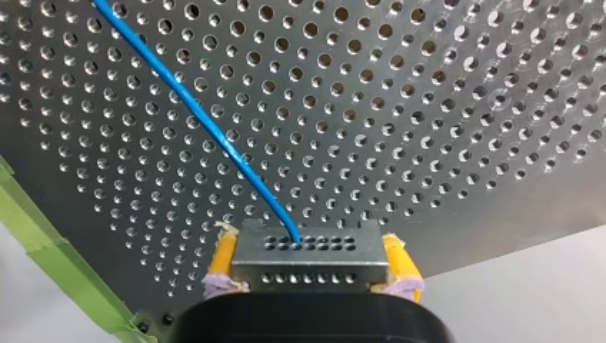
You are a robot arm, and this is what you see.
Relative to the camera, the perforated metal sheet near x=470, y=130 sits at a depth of 28.7 cm.
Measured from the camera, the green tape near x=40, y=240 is 36.2 cm away.
